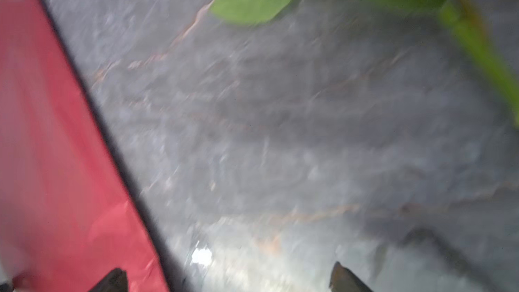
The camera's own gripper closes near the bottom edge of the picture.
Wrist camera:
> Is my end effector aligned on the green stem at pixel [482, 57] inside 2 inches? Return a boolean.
False
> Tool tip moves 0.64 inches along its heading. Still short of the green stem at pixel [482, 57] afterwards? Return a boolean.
True
